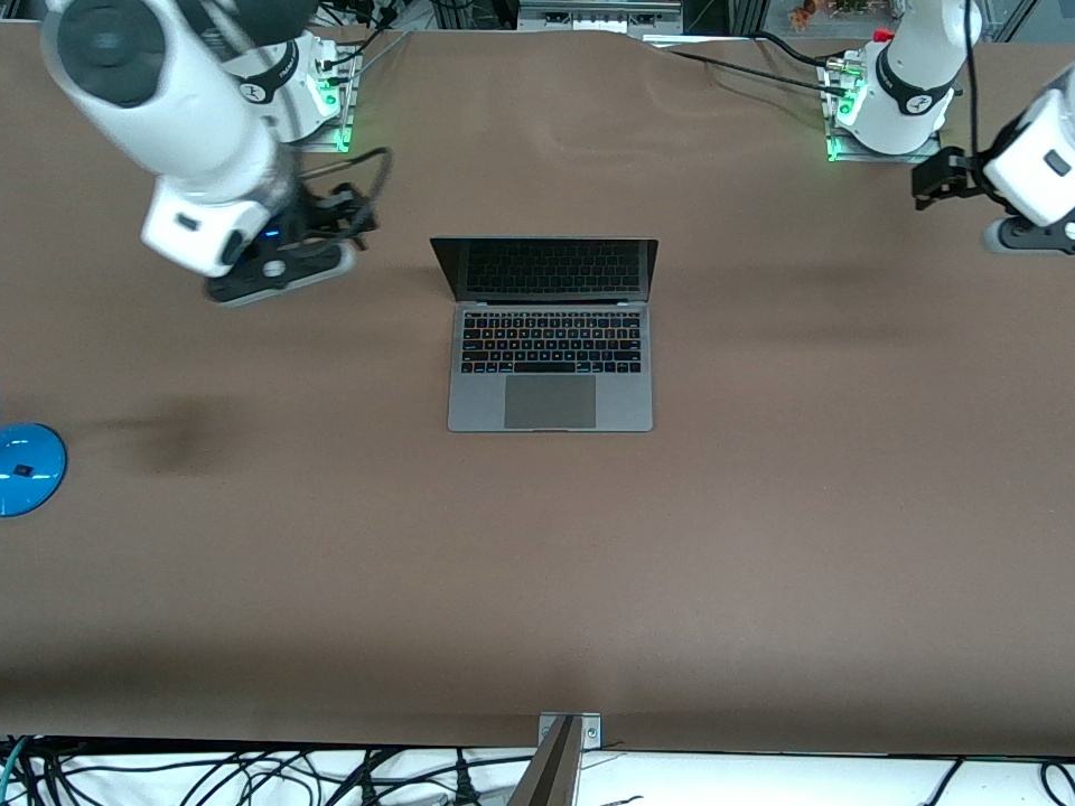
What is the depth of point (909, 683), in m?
0.979
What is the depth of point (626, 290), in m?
1.154
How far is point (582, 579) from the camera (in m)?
1.026
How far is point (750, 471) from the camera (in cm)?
107.4
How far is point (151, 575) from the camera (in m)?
1.022
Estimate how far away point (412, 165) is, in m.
1.240
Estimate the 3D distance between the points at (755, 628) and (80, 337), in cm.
111.2
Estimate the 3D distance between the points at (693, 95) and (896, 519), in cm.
78.2
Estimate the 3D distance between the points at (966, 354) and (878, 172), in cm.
34.4
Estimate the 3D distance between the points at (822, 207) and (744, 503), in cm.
52.1
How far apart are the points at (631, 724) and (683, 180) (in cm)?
85.1
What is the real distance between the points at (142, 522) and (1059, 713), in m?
1.290
